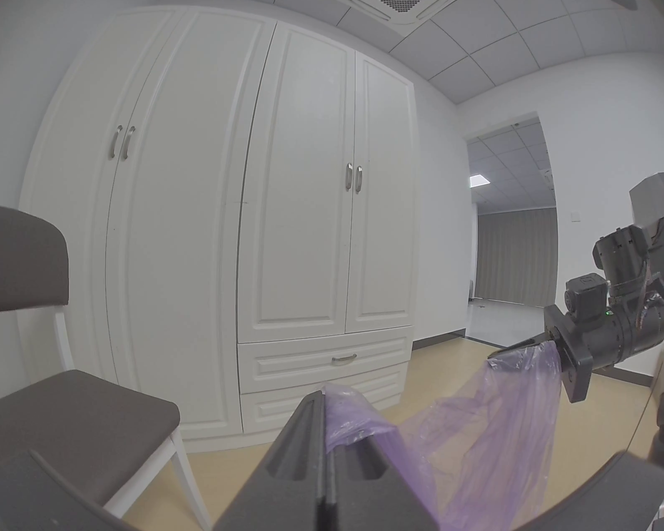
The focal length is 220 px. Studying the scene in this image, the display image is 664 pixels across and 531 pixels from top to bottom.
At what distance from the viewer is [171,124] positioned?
50.5cm

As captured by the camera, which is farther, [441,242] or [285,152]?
[441,242]

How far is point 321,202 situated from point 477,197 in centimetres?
605.2

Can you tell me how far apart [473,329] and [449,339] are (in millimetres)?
789

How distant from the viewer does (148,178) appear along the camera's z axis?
1.593 feet

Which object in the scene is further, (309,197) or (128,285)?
(309,197)

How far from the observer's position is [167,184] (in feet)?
1.688

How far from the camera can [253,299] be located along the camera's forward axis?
645 millimetres

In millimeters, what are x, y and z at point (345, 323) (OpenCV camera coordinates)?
(51, 220, 808)

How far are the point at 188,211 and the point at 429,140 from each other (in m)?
2.279

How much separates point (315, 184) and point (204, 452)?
107.0 centimetres

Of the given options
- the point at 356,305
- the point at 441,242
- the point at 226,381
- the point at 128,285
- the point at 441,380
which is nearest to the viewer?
the point at 128,285

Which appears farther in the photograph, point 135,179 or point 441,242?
point 441,242

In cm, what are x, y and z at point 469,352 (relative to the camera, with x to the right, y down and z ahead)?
(133.4, 80.5, 177.4)

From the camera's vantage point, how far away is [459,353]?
5.697 feet

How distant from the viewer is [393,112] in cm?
93.3

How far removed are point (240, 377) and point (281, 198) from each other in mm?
604

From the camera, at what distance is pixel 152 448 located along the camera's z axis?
0.602 ft

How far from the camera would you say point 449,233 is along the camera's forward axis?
2.081 m

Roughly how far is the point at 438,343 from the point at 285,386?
1.889 meters

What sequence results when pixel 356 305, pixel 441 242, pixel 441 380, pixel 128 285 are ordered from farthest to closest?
pixel 441 242 → pixel 441 380 → pixel 356 305 → pixel 128 285

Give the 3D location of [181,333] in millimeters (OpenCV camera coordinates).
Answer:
(-445, 195, 536)

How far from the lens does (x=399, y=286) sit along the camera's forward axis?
3.102 feet
